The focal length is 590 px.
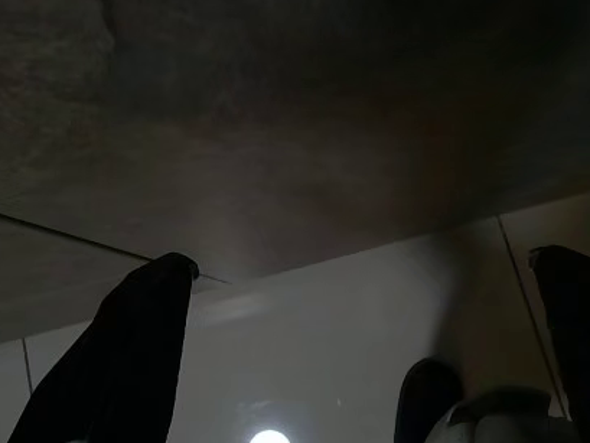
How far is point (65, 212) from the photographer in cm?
19.8

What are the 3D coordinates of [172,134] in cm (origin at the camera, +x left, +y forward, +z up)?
(3.0, 14.6, 2.2)

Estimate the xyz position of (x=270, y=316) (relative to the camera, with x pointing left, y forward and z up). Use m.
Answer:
(0.026, 0.667, -0.104)

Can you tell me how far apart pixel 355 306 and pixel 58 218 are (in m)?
0.49

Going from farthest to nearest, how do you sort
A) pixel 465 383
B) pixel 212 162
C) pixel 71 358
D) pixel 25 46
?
pixel 465 383, pixel 212 162, pixel 25 46, pixel 71 358

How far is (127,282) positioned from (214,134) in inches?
2.52

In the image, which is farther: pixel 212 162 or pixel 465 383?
pixel 465 383

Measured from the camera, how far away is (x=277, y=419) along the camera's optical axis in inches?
25.81

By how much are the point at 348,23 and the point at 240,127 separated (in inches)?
1.84

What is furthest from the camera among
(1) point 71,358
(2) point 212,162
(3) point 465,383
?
(3) point 465,383

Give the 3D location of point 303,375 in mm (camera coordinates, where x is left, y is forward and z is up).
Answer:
(-11, 659, -168)

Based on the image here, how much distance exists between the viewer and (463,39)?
4.85 inches

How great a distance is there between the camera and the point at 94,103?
134 millimetres

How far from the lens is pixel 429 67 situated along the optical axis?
0.446 feet

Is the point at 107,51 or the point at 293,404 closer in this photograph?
the point at 107,51

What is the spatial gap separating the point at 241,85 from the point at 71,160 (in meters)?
0.05

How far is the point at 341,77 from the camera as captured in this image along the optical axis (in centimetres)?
13.2

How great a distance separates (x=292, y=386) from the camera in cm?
65.8

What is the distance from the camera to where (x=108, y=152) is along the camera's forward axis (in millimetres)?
150

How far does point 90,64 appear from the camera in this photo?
0.12 metres

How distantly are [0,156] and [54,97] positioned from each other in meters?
0.02

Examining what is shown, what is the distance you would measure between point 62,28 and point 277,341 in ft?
1.92
